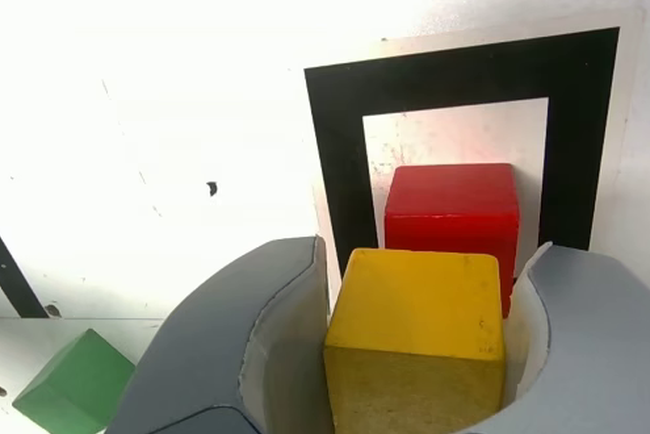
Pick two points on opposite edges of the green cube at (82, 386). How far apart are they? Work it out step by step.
Actual span ≈ 5.4 cm
Edge pixels: (46, 429), (115, 348)
Span in pixels = sqrt((115 - 46)^2 + (429 - 348)^2) = 106 px
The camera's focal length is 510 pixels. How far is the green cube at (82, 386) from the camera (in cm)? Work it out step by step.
Distance = focal length * actual span / span in pixels = 510 * 5.4 / 106 = 26.0 cm
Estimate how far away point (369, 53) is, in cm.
16.8
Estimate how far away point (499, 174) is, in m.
0.172
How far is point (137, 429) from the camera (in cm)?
7.4
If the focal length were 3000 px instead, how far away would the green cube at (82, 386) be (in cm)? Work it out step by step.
Distance = focal length * actual span / span in pixels = 3000 * 5.4 / 106 = 152.8 cm
